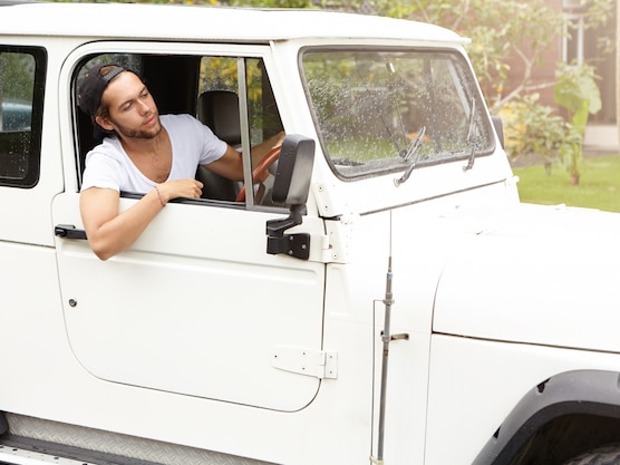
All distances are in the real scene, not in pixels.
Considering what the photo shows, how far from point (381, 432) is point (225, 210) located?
35.6 inches

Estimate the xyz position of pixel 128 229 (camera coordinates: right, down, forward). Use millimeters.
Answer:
(-615, -11, 3466)

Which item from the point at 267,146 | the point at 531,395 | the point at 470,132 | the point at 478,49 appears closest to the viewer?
the point at 531,395

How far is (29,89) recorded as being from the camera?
3814mm

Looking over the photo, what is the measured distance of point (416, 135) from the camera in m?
3.84

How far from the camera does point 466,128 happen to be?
13.7 ft

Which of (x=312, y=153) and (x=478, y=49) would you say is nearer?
(x=312, y=153)

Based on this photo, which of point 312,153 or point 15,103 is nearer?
point 312,153

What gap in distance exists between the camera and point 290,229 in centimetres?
328

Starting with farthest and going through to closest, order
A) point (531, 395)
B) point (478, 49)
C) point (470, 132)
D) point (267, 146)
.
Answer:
point (478, 49) > point (470, 132) > point (267, 146) > point (531, 395)

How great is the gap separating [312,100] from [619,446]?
1.43 m

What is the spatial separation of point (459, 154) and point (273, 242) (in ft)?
3.73

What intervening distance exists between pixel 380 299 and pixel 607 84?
573 inches

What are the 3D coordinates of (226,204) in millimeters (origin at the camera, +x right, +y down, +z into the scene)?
(-281, -94, 3457)

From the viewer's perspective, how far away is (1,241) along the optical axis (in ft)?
12.7

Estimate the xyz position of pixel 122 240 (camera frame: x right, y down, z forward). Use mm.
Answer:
(-643, 27, 3495)

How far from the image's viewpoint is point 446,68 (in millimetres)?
4208

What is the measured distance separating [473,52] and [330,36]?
6592 mm

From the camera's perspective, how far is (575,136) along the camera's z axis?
34.8ft

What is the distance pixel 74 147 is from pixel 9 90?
0.42m

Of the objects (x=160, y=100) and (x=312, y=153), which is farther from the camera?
(x=160, y=100)

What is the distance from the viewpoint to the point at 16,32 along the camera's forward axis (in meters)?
3.78

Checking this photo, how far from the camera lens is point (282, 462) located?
343cm
